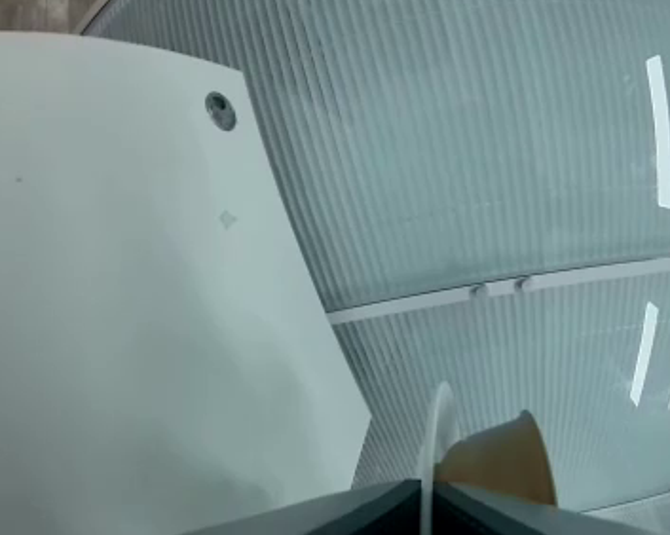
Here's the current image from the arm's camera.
Given point (175, 353) and point (399, 226), the farther one from the lens is point (399, 226).
From where the picture was taken, point (475, 285) is about 57 cm away.
The Euclidean distance from point (259, 304) to point (321, 268) measures 25 cm.
The camera's distance to point (321, 268) comes out to 69 cm.
